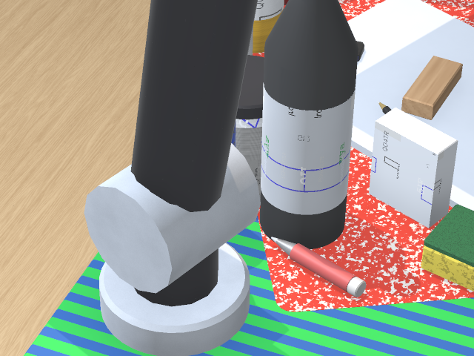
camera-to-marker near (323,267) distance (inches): 46.7
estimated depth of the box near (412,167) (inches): 48.2
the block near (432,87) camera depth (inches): 54.0
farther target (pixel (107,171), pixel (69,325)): pixel (107,171)
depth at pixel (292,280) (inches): 47.0
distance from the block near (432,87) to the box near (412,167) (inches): 6.7
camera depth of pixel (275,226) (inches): 48.0
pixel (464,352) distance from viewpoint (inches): 44.5
